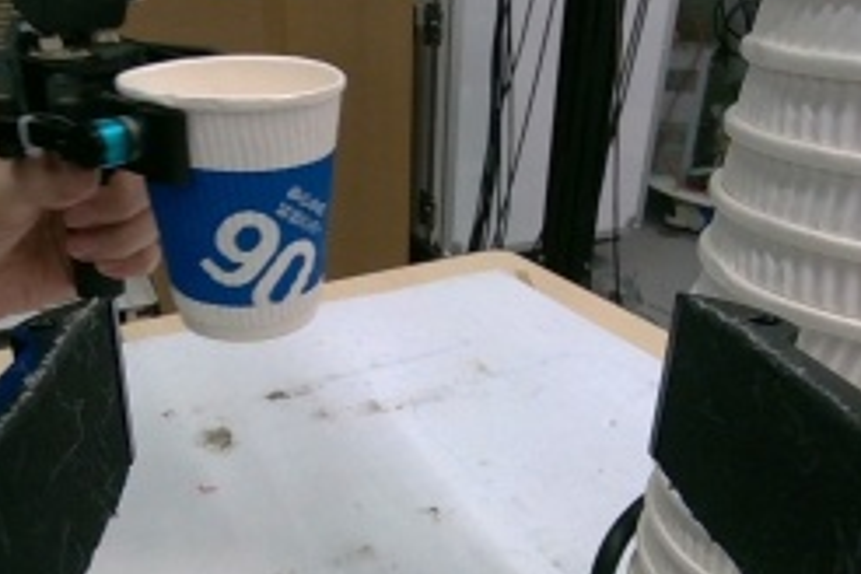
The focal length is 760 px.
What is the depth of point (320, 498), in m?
0.45
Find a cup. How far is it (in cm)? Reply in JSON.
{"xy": [243, 218], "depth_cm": 25.8}
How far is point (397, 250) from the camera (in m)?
2.26
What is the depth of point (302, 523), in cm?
43.3
